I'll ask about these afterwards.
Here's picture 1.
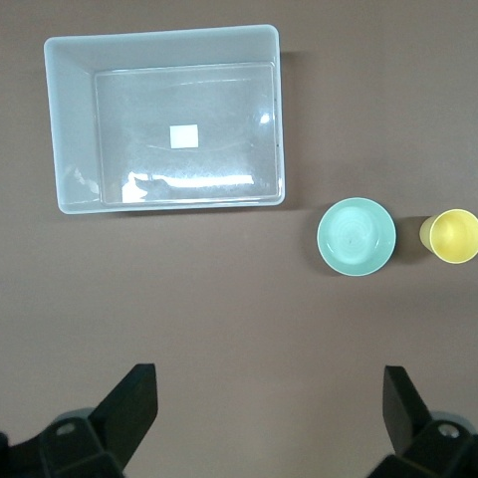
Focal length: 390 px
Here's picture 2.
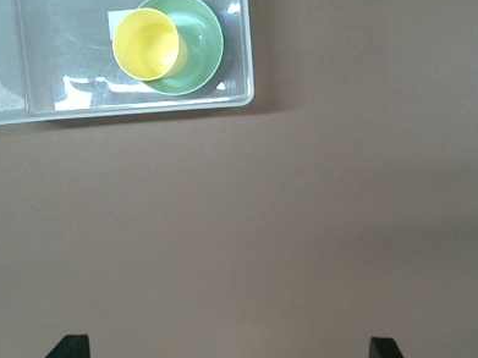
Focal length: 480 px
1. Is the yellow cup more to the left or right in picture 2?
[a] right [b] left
[b] left
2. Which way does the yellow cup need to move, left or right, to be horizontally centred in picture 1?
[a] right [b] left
[b] left
